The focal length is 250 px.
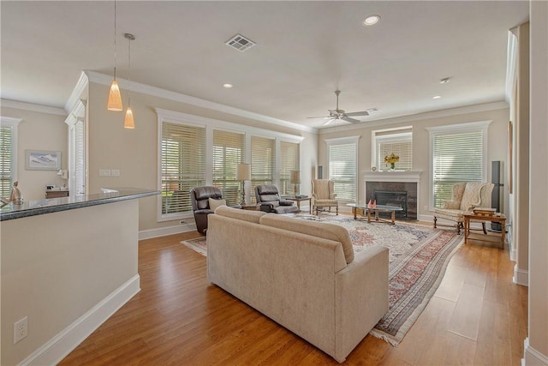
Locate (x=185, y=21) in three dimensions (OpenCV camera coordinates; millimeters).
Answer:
(-932, -1701, 2615)

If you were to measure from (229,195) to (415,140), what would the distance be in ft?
16.7

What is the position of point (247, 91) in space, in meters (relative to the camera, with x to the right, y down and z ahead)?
(-0.53, -1.79, 4.85)

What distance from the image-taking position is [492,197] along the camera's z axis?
520 centimetres

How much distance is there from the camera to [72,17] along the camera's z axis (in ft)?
8.40

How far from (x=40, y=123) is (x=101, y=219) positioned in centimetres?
575

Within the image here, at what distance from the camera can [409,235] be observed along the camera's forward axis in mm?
4797

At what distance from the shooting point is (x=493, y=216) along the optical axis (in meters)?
4.15

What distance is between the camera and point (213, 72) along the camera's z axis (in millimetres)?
3945

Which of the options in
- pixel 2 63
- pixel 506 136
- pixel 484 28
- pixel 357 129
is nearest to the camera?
pixel 484 28

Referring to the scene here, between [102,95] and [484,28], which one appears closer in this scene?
[484,28]

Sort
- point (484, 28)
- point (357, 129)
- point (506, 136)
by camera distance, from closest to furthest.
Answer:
point (484, 28)
point (506, 136)
point (357, 129)

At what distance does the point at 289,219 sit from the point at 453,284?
7.18 ft

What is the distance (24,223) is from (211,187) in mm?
3872

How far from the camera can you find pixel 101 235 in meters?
2.07

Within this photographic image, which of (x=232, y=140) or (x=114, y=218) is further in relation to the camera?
(x=232, y=140)

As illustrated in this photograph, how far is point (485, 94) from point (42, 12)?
7023 mm

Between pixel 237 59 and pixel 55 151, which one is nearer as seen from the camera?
pixel 237 59

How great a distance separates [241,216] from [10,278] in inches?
60.3

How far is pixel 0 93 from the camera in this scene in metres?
4.91

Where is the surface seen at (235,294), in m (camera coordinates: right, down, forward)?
(-0.38, 1.08, 2.41)

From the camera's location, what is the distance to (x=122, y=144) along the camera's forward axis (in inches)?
172

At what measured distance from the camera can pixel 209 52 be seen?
3301 mm
